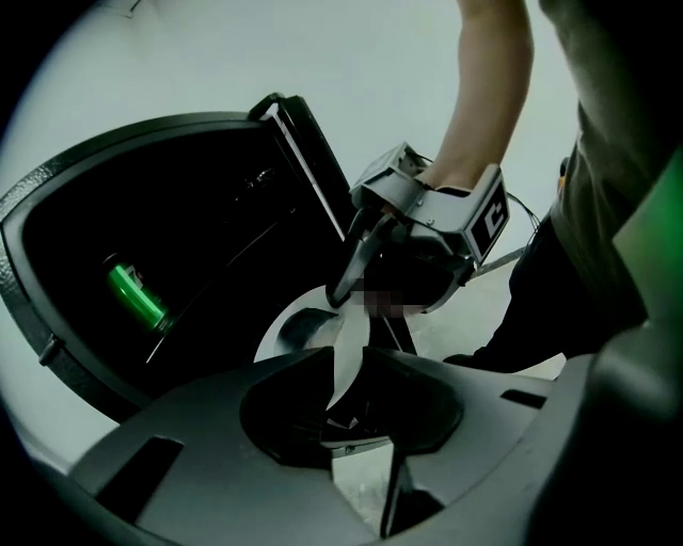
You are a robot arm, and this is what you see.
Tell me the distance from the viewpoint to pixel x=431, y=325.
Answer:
823 millimeters.
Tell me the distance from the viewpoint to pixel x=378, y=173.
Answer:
123 millimeters.
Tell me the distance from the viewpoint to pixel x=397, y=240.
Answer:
148 millimeters.
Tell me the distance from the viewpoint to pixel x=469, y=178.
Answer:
90 millimeters.
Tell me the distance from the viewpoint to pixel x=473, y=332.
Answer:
667 millimeters.
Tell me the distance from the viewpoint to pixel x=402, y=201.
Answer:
113 millimeters.
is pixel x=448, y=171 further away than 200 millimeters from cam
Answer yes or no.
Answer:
No.
